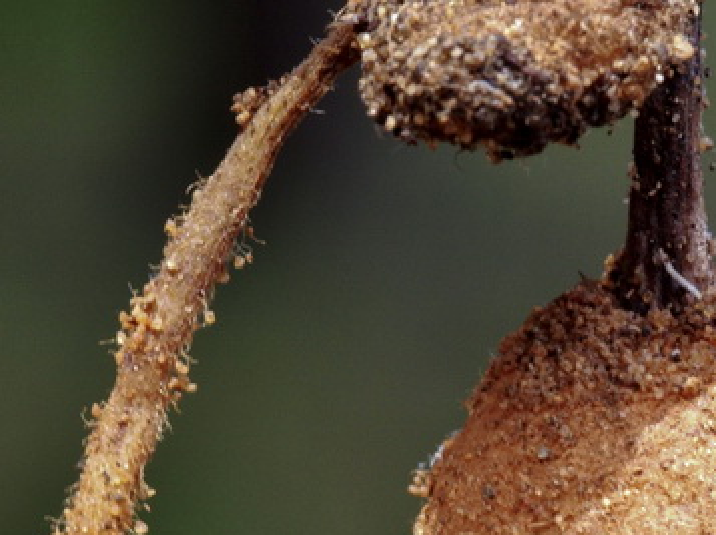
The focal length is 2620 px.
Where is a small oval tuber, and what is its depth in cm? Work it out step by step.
Location: (518, 29)
Edges: (362, 57), (694, 1)
Apparent span = sqrt((694 - 362)**2 + (57 - 1)**2) = 337 px
Actual span ~ 1.2 cm
Distance from the camera = focal length * actual span / apparent span = 2620 * 1.2 / 337 = 9.3 cm
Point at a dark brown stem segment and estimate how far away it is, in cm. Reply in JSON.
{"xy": [670, 179], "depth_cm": 10.7}
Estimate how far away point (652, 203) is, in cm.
10.7
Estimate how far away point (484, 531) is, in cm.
10.2
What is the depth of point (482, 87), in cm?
9.2
